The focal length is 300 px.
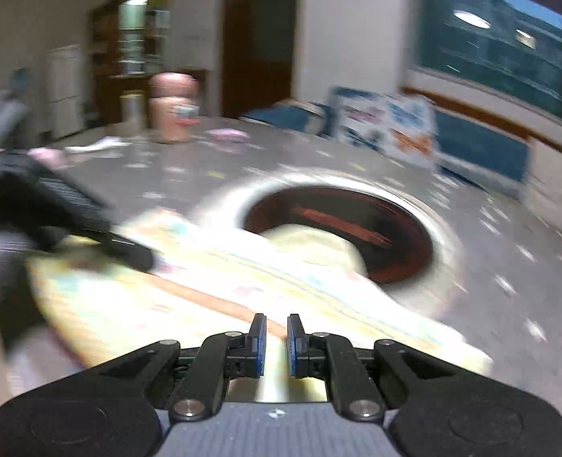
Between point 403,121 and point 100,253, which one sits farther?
point 403,121

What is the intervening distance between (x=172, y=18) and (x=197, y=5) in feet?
1.337

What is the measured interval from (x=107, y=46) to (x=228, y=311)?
486.0 centimetres

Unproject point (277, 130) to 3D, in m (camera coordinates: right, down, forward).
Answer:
(-0.008, -0.244, 0.713)

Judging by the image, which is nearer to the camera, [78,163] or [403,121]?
[78,163]

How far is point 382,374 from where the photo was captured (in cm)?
7.6

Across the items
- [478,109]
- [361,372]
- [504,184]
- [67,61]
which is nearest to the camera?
[361,372]

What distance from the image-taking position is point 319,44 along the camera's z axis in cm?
190.7

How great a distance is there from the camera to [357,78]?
1885mm

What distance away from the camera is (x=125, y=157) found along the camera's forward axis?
1.718 feet

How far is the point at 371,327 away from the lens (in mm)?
177

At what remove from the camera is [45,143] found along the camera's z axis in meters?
3.277

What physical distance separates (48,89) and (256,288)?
4700mm

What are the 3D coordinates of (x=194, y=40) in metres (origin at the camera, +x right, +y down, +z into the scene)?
(-0.850, -1.899, 2.471)

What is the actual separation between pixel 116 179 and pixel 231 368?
1.459 feet

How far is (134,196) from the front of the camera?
37.7 centimetres

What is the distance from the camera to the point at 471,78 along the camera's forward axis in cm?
190.7
